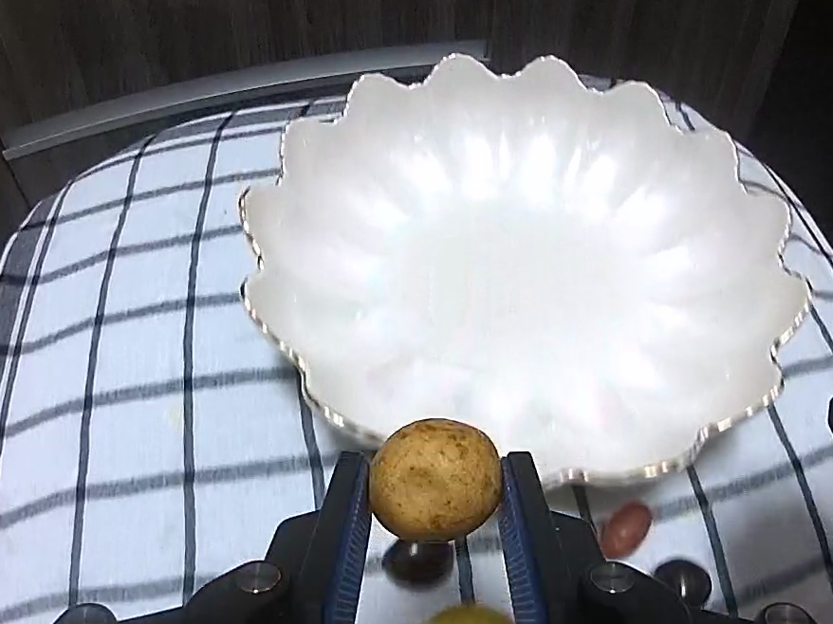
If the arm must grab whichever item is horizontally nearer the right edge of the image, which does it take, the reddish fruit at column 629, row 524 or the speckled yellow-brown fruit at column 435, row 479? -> the reddish fruit
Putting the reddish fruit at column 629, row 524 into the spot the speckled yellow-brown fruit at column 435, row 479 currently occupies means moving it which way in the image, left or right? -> left
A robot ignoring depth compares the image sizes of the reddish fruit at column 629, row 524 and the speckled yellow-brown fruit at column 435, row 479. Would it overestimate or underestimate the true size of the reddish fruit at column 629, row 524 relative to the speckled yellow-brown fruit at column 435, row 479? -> underestimate
